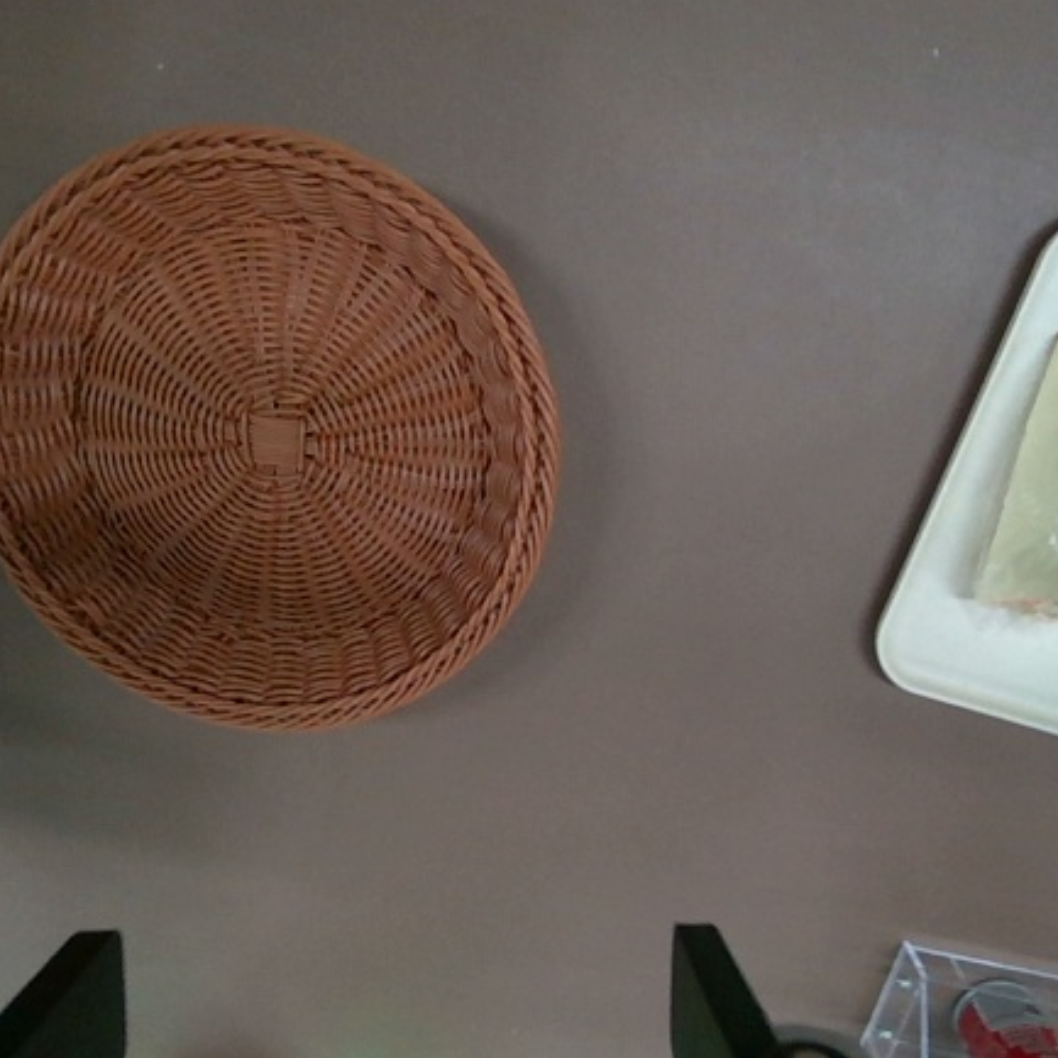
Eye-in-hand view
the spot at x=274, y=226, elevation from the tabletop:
15 mm.
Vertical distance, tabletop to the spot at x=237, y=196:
30 mm.
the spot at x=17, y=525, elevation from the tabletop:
49 mm.
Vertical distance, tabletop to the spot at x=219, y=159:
51 mm.
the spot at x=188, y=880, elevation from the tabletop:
0 mm.
